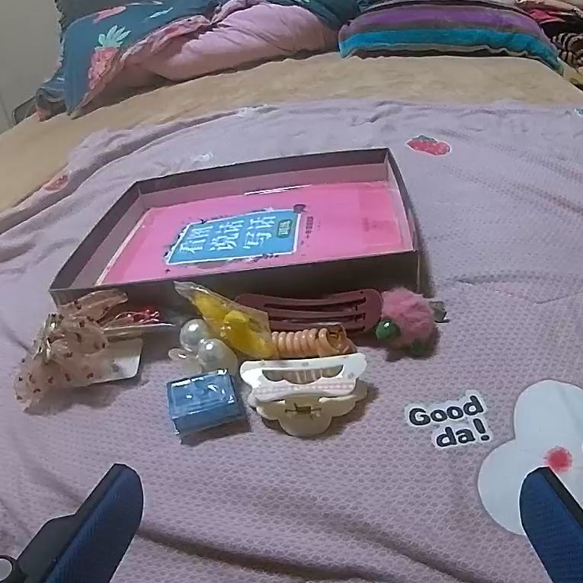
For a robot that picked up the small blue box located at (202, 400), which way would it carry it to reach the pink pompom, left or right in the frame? right
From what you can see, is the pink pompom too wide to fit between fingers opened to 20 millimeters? yes
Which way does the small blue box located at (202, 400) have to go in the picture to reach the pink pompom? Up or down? up
